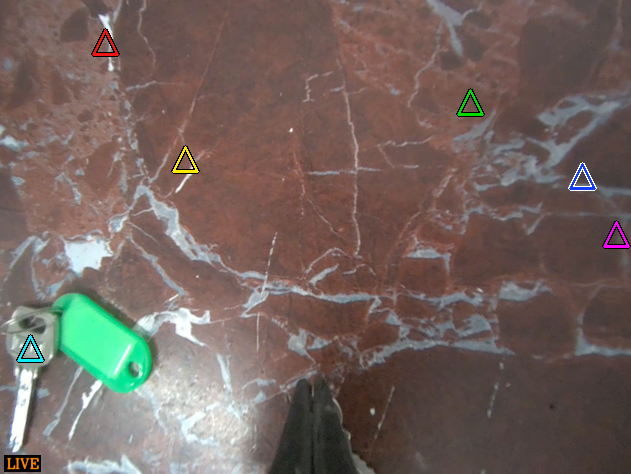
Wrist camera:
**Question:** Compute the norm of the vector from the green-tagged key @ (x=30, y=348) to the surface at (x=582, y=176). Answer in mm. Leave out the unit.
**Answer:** 229

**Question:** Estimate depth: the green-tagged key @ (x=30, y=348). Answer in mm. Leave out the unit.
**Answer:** 106

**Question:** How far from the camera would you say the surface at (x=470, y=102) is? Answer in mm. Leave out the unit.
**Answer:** 110

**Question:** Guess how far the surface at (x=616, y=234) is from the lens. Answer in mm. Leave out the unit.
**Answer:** 103

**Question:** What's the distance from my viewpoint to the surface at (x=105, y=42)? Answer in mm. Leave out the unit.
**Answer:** 120

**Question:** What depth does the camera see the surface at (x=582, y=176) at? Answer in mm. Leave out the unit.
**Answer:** 105

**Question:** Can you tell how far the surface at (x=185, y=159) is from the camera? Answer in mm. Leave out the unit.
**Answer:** 113

